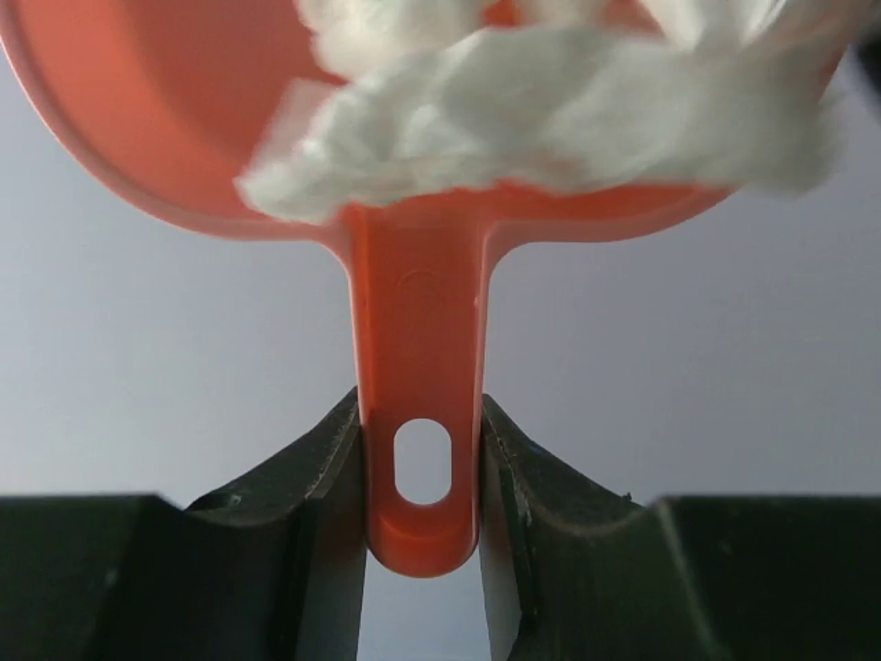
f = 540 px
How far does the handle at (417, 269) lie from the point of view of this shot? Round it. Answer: Approximately 10 cm.
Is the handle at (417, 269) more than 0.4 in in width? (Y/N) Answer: Y.
